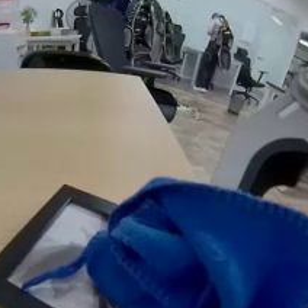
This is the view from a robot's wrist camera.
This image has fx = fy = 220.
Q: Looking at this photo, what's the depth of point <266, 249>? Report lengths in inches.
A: Approx. 2.9 inches.
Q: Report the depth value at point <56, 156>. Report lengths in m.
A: Approx. 0.234 meters.
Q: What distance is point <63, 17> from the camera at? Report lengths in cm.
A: Approx. 323.2 centimeters.
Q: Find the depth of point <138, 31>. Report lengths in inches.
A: Approx. 155.7 inches.
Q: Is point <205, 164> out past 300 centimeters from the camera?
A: No.
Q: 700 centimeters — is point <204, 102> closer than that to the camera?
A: Yes.
